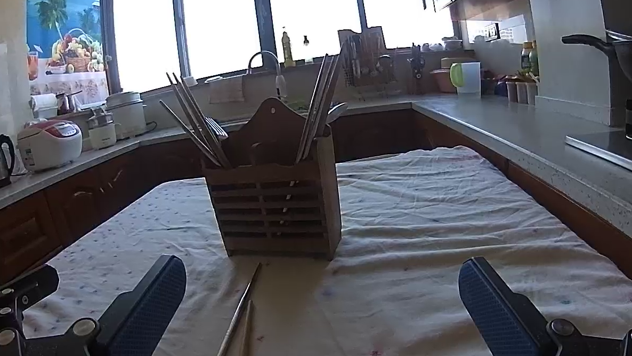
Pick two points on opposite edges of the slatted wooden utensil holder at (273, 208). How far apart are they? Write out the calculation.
Physical size ≈ 18.8 cm
Edge pixels: (263, 104), (279, 255)
Size in pixels = √((279 − 263)² + (255 − 104)²) = 152 px
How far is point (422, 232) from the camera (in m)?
0.385
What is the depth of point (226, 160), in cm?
38.2
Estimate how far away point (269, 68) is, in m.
2.037
